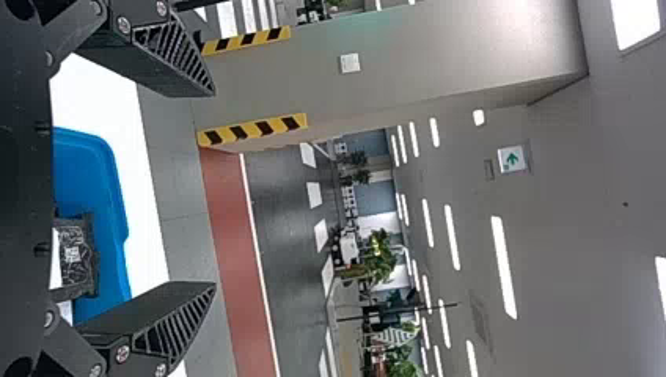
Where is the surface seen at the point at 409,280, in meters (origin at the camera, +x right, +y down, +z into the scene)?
(1.942, 2.568, 9.358)

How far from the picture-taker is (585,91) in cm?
228.1

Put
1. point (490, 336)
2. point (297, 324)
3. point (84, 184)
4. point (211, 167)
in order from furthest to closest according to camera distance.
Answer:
point (490, 336)
point (297, 324)
point (211, 167)
point (84, 184)

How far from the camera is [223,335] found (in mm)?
2333

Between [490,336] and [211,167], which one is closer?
[211,167]

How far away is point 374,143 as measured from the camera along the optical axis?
9.834m

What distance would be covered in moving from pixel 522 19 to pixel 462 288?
17.252 ft

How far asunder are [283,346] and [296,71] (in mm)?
2901

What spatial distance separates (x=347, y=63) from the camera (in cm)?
233.9

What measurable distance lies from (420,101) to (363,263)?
731.8 cm

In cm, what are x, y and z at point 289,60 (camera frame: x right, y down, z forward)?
(-33.9, -88.3, 237.3)

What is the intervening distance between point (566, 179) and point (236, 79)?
8.604 ft

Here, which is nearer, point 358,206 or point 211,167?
point 211,167

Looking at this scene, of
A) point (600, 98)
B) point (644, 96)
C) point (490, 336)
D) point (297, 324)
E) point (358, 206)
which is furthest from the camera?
point (358, 206)

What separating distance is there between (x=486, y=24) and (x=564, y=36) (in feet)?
1.681

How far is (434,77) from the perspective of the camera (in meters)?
2.292

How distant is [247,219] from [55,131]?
10.212 feet

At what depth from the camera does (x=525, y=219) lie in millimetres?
3462

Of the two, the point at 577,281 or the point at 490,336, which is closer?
the point at 577,281

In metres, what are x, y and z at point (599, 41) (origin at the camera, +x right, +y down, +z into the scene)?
(1.605, -0.896, 2.081)

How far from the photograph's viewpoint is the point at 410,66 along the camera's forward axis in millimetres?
2306

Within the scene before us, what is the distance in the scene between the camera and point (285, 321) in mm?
3928

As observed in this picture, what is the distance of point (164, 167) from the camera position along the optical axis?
197.2 cm
